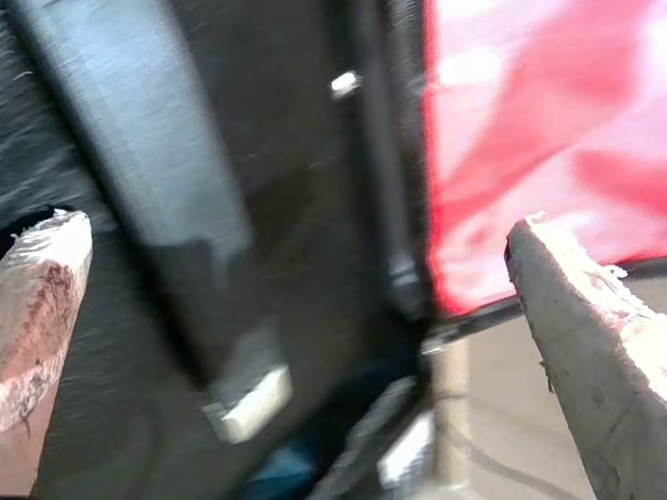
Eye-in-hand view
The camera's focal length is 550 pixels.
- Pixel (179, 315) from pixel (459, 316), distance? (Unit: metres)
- 0.174 metres
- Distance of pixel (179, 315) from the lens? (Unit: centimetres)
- 16.1 centimetres
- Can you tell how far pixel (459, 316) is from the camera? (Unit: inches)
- 11.6 inches
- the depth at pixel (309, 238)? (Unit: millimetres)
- 201 millimetres
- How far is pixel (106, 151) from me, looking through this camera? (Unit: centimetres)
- 12.4 centimetres
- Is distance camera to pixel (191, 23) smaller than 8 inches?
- yes
